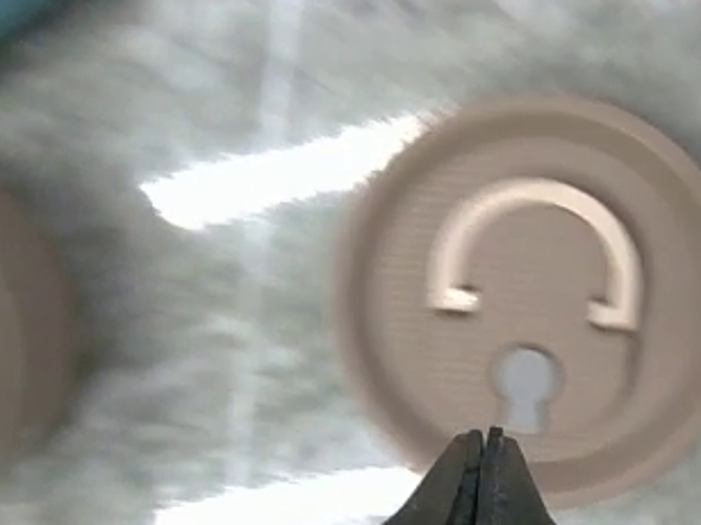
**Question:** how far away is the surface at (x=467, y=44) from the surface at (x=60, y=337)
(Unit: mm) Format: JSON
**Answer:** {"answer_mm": 154}

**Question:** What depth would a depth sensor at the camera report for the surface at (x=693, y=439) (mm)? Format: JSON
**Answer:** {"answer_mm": 235}

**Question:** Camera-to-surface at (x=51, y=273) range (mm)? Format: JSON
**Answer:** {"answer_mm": 297}

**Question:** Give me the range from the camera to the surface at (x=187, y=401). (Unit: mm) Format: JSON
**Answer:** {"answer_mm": 303}

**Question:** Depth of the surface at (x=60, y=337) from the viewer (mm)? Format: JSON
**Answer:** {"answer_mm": 296}

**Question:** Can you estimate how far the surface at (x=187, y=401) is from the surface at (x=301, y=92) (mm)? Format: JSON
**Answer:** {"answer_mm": 106}

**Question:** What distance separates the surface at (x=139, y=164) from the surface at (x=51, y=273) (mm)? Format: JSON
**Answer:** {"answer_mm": 43}

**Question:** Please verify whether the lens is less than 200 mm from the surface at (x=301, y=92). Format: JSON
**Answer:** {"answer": false}

